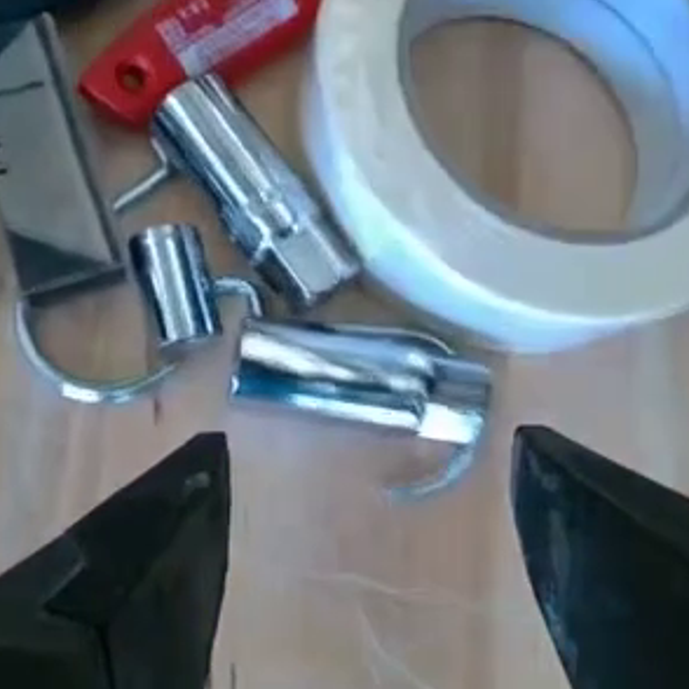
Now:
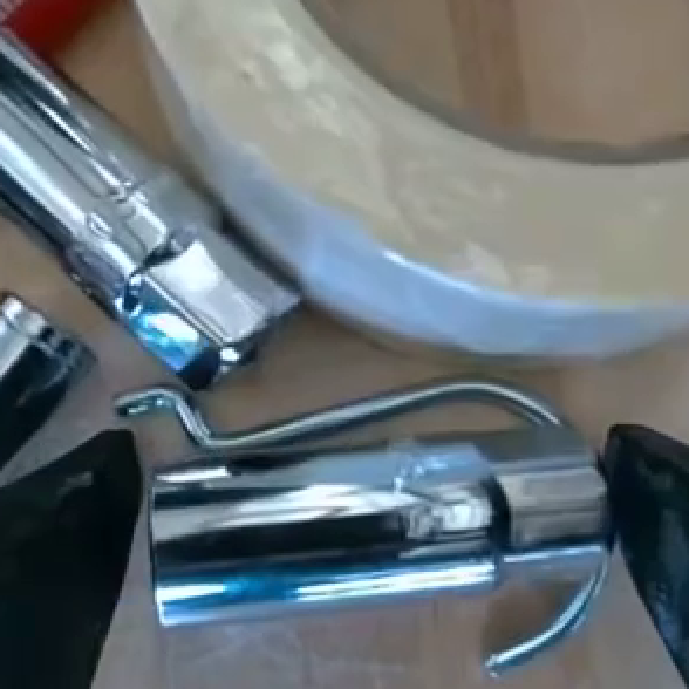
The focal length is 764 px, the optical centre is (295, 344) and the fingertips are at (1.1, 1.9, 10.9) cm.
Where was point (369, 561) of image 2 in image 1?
[350, 396]
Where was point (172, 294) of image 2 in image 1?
[286, 257]
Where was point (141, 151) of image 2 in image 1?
[281, 161]
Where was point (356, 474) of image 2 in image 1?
[358, 350]
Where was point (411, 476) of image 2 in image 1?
[386, 361]
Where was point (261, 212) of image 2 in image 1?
[349, 211]
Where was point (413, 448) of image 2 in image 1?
[391, 344]
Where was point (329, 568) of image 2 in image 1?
[329, 394]
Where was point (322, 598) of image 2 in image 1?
[320, 411]
